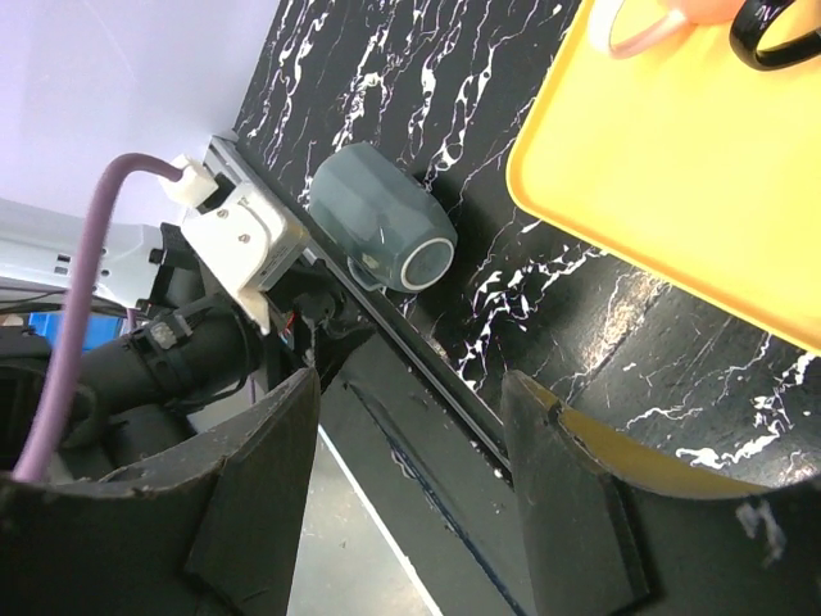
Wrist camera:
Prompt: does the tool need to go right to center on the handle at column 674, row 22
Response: yep

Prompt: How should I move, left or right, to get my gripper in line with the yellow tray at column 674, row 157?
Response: I'd say right.

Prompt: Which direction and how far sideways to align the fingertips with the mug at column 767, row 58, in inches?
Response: Something like 6 inches right.

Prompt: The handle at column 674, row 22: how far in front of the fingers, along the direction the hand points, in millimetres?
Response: Approx. 217 millimetres.

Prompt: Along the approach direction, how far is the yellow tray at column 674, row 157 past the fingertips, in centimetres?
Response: About 17 centimetres along the axis.

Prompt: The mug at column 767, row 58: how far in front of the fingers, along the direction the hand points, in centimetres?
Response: That'd be 15 centimetres.

